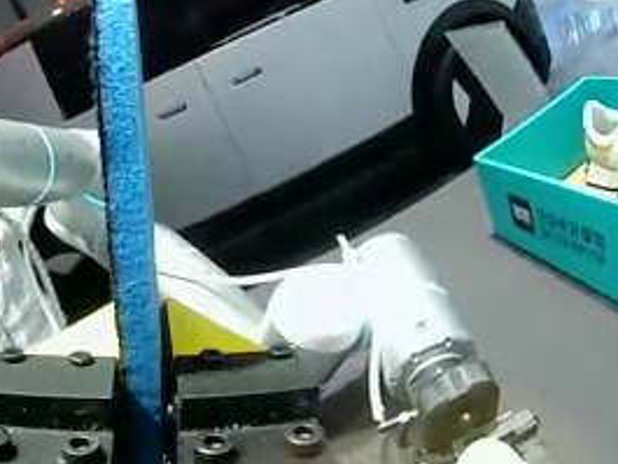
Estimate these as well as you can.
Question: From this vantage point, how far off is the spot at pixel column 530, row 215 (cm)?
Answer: 65.4 cm

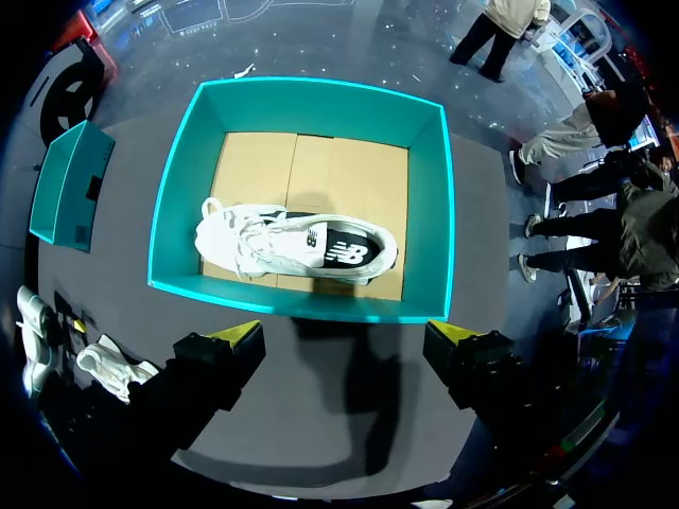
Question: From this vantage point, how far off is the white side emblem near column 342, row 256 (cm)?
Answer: 31.6 cm

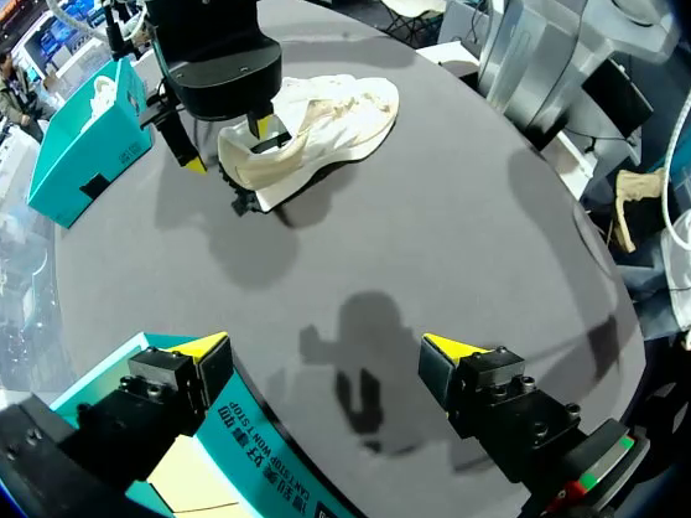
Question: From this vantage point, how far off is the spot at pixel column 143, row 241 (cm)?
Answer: 32.8 cm

